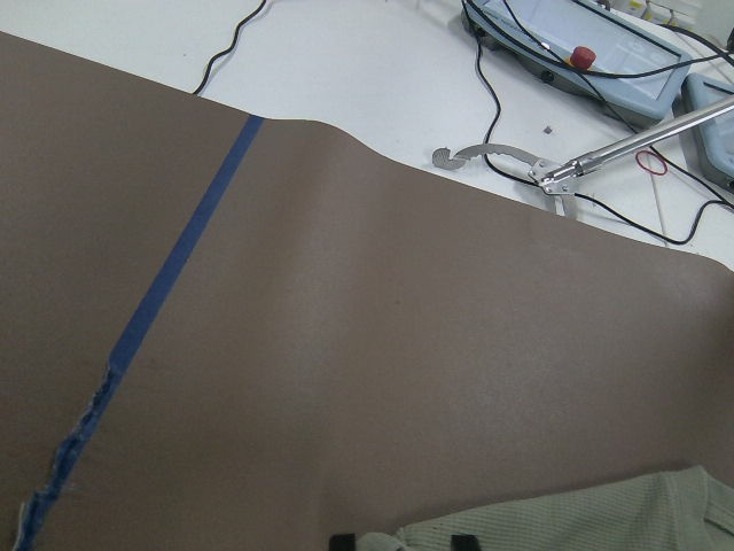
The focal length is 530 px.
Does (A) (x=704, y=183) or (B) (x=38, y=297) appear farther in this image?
(A) (x=704, y=183)

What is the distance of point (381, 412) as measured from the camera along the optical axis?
0.851ft

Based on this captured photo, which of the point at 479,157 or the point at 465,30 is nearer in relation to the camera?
the point at 479,157

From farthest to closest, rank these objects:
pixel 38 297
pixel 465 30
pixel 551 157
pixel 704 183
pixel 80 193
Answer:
pixel 465 30 → pixel 704 183 → pixel 551 157 → pixel 80 193 → pixel 38 297

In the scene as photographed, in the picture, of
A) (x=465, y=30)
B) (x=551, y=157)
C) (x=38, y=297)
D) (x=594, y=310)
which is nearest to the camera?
(x=38, y=297)

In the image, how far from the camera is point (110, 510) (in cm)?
20.7

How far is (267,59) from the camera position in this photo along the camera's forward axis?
0.585 meters

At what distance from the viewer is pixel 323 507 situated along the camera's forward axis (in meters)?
0.227

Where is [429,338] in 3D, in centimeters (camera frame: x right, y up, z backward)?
(3.4, -3.2, -29.2)

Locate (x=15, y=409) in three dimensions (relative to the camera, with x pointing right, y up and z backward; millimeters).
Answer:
(-146, -54, -221)

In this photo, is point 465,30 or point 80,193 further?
point 465,30

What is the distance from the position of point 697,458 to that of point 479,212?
0.190 meters

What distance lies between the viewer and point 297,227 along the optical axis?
0.315 meters

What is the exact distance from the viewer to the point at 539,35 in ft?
2.277

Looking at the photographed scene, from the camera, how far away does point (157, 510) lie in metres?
0.211

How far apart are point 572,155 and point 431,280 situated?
0.389 m

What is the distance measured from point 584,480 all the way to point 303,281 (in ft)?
0.576

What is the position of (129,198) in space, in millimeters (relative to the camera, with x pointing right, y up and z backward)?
(-134, 45, -299)

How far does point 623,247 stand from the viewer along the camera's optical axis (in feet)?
1.234

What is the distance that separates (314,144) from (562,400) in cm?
22.2

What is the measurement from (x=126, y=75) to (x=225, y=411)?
248 millimetres

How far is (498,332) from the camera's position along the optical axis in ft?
1.003

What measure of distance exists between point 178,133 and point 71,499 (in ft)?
0.725
